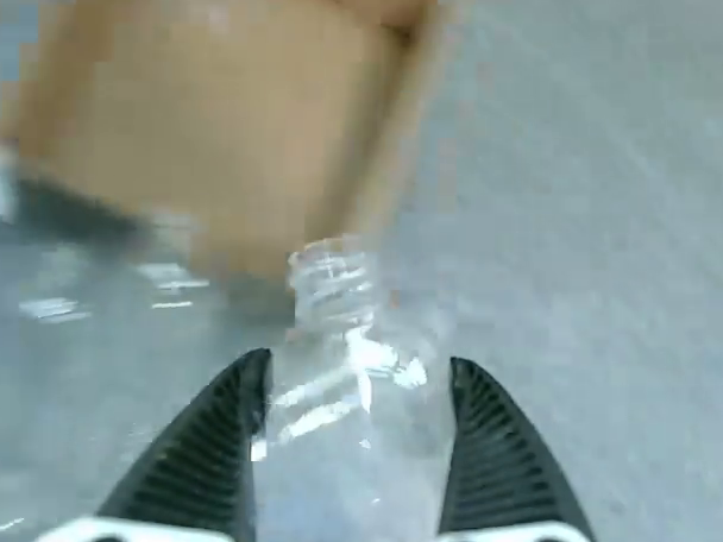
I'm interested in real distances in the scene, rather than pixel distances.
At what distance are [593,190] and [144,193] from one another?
22.5 cm

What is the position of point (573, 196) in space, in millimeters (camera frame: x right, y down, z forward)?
(112, -39, 281)

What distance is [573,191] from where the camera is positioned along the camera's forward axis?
0.28 m

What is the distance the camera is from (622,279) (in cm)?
27.8

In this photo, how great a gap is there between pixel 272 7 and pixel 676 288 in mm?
253

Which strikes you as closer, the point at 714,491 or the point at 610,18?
the point at 714,491

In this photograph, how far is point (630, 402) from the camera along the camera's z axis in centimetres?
26.9

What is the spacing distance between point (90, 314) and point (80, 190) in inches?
2.31

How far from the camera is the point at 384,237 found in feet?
0.86

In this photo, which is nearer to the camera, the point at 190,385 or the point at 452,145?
the point at 190,385

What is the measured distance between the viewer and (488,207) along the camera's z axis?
0.27 metres

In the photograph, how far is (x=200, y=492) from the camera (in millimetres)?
85

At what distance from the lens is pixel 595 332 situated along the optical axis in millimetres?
272

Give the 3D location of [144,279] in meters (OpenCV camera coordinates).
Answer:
(-0.098, 0.004, 0.245)

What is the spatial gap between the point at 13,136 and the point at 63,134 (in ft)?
0.09

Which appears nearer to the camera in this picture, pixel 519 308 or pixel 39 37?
pixel 39 37

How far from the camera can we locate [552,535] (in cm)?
7.7
